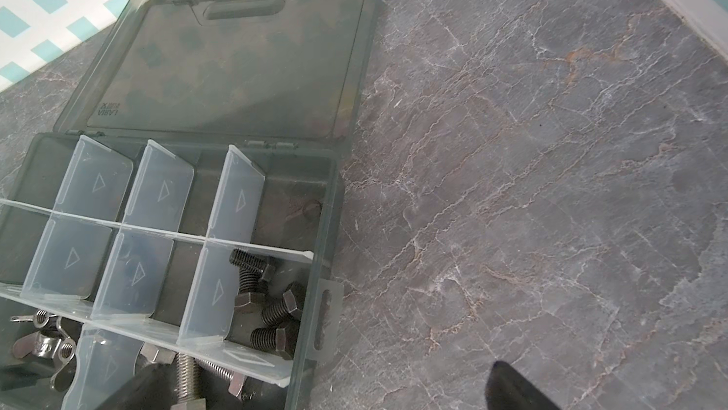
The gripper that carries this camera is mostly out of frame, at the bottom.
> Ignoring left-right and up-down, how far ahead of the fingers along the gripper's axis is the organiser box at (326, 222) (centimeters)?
11.7 cm along the approach axis.
